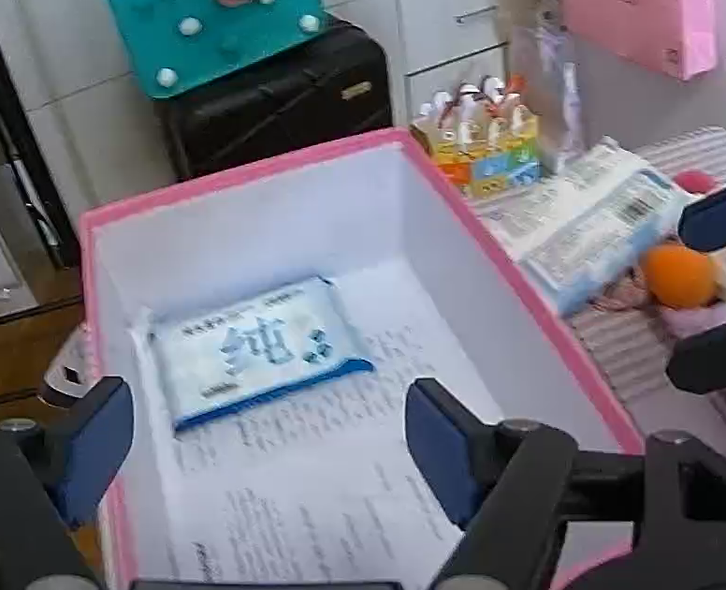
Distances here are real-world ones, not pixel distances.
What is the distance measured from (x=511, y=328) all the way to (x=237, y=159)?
735 mm

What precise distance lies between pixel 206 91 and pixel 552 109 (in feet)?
2.480

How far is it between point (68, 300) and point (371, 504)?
1.228m

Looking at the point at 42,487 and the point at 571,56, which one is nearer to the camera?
the point at 42,487

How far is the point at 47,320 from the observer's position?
4.526 feet

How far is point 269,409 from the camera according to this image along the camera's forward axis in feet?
1.360

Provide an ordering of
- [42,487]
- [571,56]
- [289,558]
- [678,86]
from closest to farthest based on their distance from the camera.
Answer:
[42,487]
[289,558]
[678,86]
[571,56]

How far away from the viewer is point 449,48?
134.9 cm

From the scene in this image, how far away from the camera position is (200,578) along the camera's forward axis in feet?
1.104

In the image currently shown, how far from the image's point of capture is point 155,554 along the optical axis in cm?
29.4

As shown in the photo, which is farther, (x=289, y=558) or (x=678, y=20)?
(x=678, y=20)

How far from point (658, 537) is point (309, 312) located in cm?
38.3

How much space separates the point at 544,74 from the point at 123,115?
0.829 m

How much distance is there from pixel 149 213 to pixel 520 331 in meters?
0.222

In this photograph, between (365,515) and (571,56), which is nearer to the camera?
(365,515)

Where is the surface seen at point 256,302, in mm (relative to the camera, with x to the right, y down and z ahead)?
(-69, 5, 457)

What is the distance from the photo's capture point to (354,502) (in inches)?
14.44

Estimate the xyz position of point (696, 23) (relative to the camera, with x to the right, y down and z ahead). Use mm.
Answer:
(526, -395, 930)

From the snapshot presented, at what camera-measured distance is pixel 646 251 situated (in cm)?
44.0

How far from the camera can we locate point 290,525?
35.9 cm

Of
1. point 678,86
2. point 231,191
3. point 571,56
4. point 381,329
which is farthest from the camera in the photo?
point 571,56

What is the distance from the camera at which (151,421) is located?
40.4 cm

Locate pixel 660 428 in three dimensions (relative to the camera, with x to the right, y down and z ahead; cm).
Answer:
(17.9, 8.1, 38.7)
